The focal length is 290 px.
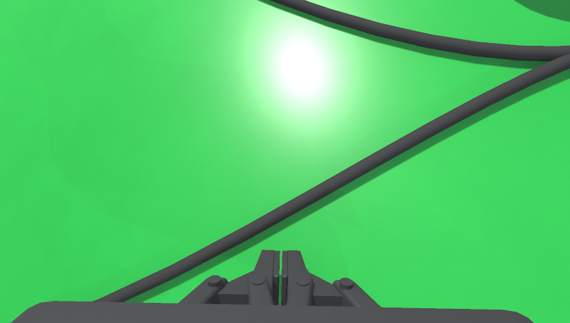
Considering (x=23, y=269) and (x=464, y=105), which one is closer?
(x=464, y=105)

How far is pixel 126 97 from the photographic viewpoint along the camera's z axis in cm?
19.3

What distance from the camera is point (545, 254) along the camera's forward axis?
112 millimetres

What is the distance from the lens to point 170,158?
0.169 m

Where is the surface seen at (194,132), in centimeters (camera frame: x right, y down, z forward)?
(-5.3, -1.7, 17.1)

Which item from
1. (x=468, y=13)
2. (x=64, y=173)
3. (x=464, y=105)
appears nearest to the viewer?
(x=464, y=105)

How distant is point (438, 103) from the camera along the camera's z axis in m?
0.141

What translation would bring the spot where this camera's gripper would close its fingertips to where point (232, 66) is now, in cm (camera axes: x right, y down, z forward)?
(-3.1, -10.4, 5.3)

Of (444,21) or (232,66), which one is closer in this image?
(444,21)

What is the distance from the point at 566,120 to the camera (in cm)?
12.6

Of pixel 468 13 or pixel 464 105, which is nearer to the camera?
pixel 464 105

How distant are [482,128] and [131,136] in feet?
0.634

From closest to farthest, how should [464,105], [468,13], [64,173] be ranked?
[464,105] < [468,13] < [64,173]

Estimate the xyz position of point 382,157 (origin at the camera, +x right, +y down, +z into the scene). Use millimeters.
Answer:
(45, -2, 133)

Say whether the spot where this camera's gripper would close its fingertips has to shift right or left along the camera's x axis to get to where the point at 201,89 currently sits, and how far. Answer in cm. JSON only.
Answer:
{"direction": "left", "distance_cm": 5.0}

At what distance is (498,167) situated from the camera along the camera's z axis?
12.6 centimetres

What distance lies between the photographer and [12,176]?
0.639 feet

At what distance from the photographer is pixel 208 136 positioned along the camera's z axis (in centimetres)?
16.7

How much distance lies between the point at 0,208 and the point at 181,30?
0.548 ft

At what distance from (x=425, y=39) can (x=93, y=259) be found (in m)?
0.213

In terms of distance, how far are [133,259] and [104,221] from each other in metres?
0.031

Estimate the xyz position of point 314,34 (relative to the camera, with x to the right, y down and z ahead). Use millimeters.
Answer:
(17, -76, 173)

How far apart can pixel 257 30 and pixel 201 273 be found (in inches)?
5.78

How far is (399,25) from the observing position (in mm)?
161

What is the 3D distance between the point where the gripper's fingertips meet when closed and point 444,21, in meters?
0.151
